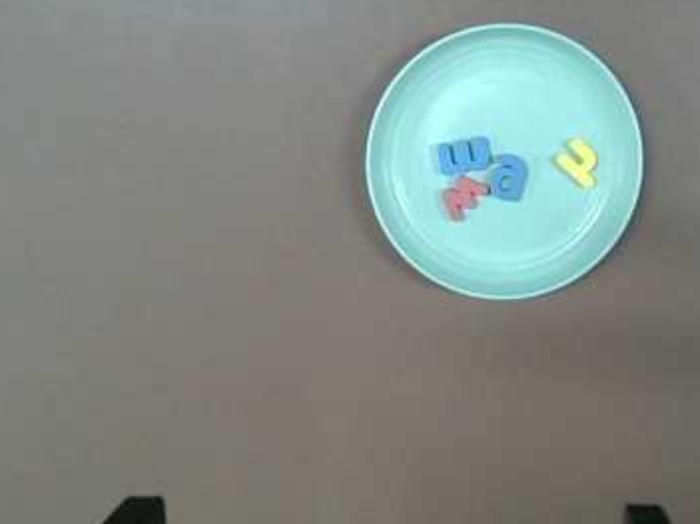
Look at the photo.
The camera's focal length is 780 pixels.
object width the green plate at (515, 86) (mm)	199
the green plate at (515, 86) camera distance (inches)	22.3
